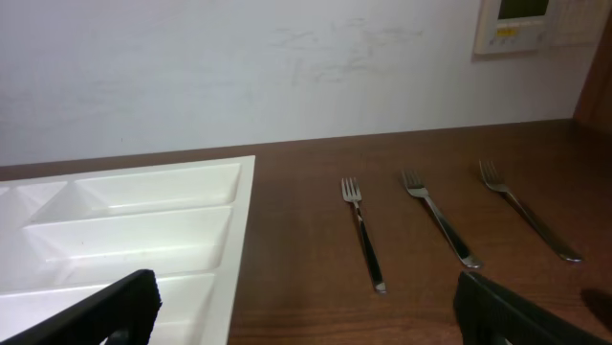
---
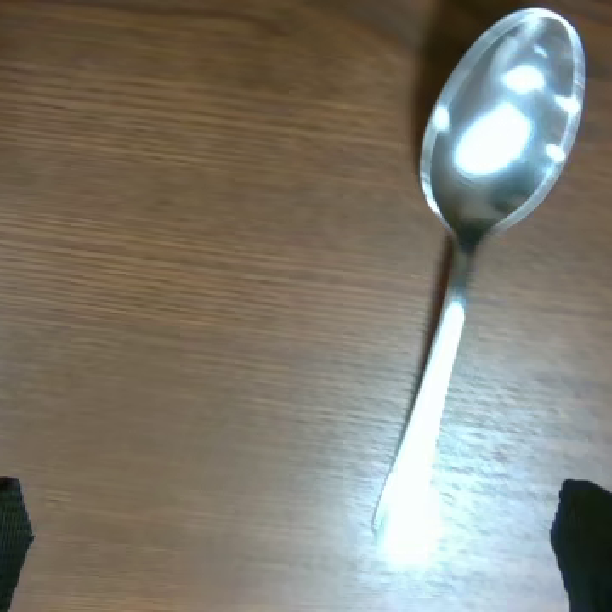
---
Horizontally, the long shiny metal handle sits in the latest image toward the right.
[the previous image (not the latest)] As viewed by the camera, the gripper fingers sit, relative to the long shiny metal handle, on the left.
